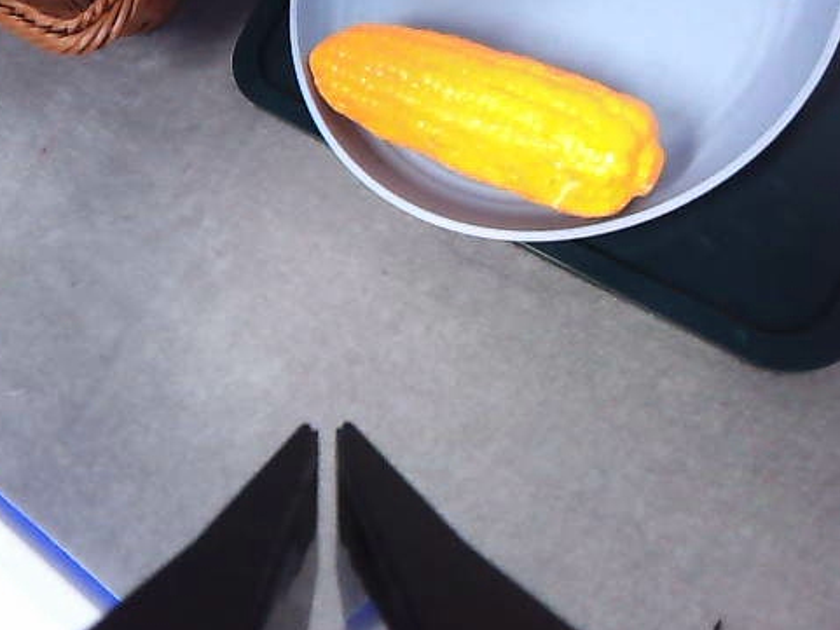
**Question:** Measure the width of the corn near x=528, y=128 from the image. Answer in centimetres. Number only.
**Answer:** 4.4

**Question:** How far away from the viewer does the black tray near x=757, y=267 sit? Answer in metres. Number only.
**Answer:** 0.274

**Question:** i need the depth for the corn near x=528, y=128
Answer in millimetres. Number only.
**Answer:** 261

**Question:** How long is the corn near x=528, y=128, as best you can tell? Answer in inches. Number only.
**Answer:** 5.3

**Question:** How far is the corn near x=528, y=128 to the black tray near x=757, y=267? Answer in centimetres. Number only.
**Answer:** 9.5

